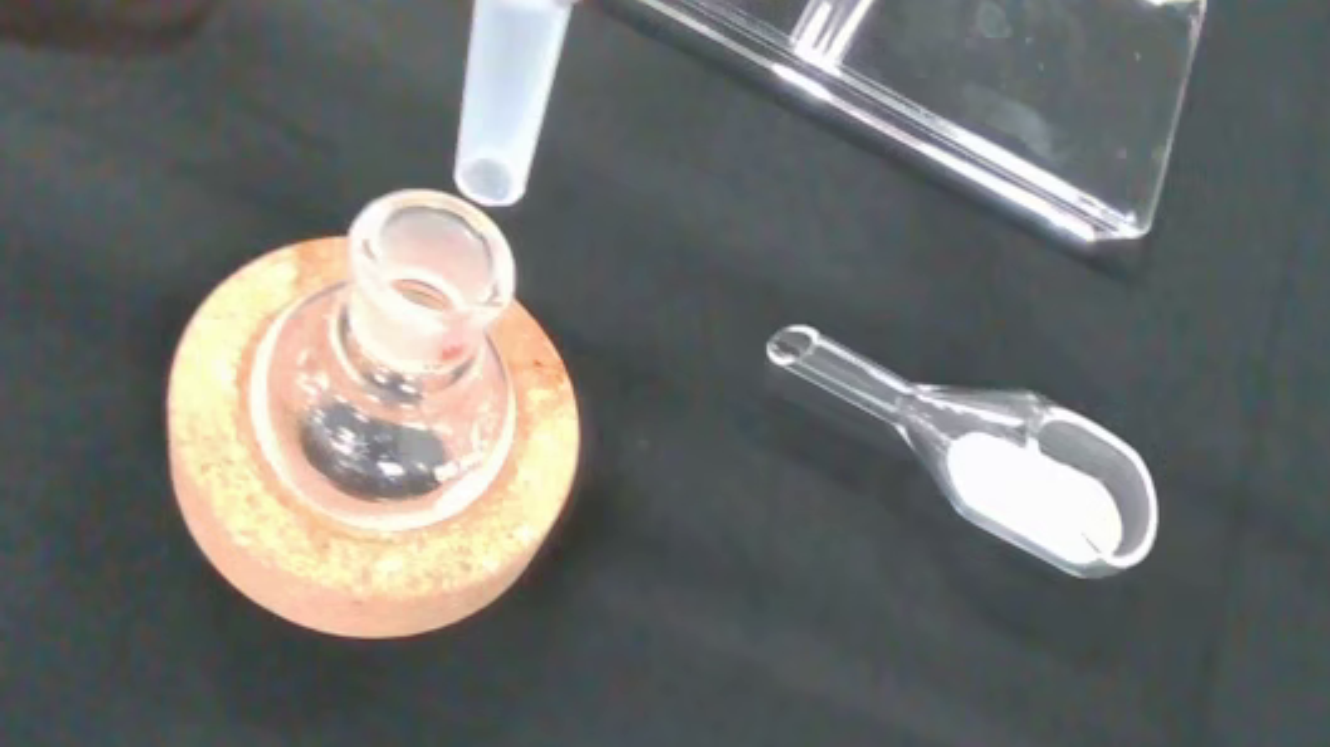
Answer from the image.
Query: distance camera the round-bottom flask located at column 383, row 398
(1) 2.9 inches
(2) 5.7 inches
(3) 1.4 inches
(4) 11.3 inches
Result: 4
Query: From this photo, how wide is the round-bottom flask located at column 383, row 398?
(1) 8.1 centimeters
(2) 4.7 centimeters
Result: 2
